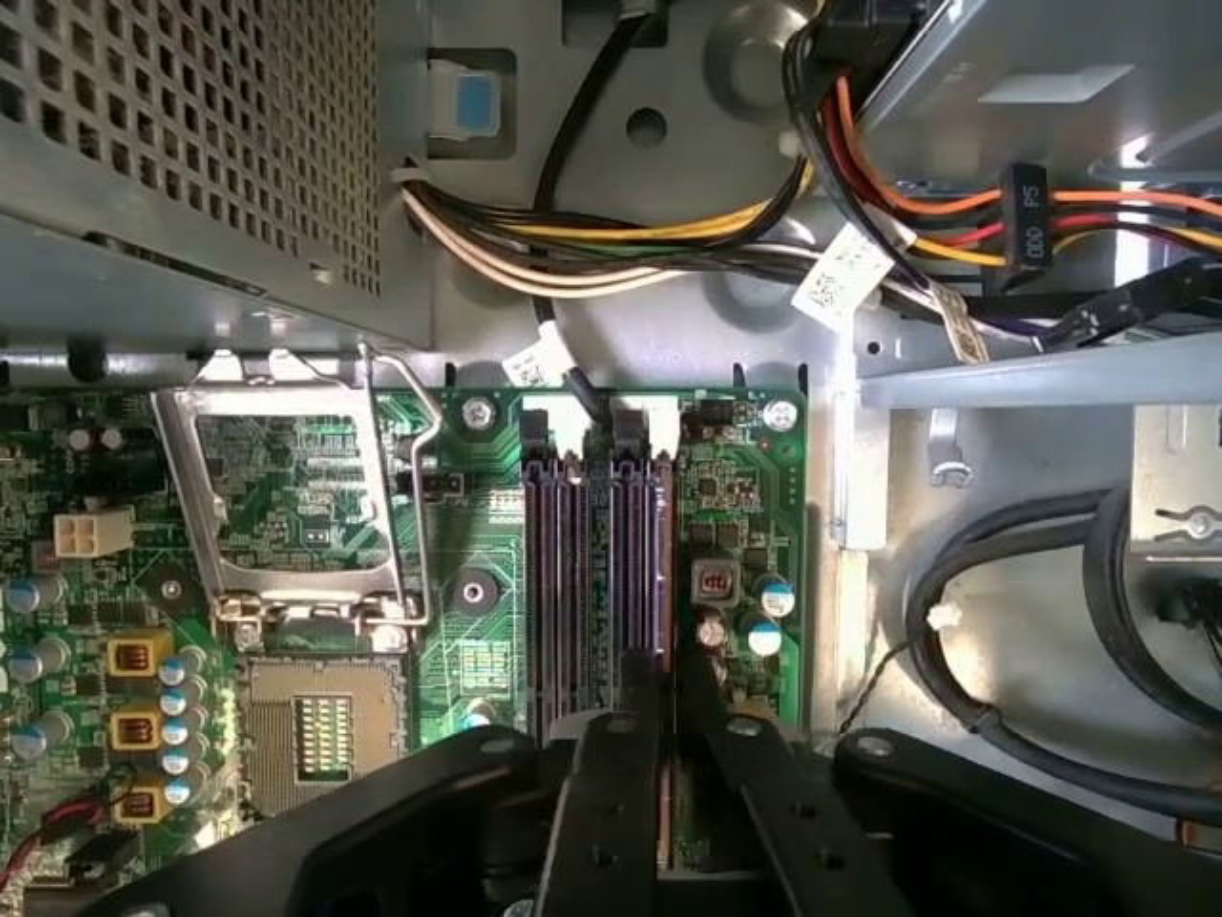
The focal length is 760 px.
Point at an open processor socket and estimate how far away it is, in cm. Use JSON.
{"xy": [317, 717], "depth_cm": 18.5}
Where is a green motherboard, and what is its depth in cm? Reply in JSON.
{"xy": [737, 480], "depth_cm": 18.2}
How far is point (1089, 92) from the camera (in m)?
0.122
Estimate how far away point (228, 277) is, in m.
0.091
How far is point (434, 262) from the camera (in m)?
0.186
